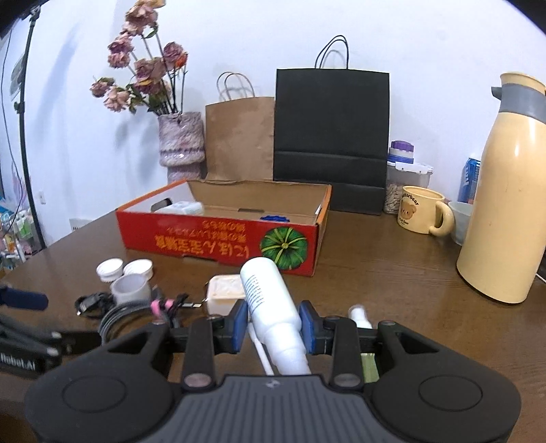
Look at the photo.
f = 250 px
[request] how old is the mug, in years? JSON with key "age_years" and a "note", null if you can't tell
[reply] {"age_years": null, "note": "can't tell the mug's age from a photo"}
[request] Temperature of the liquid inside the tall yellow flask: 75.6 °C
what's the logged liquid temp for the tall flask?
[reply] 75.6 °C
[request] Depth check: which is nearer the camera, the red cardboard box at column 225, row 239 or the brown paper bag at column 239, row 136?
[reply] The red cardboard box is closer to the camera.
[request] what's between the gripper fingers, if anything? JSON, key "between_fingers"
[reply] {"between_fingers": "a long white object with a rounded top"}
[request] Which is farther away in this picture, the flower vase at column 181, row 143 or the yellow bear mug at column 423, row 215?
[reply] The flower vase.
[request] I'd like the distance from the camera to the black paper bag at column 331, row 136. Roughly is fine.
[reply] Looks like 51 cm.
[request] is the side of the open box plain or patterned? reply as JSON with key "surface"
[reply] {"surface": "patterned"}
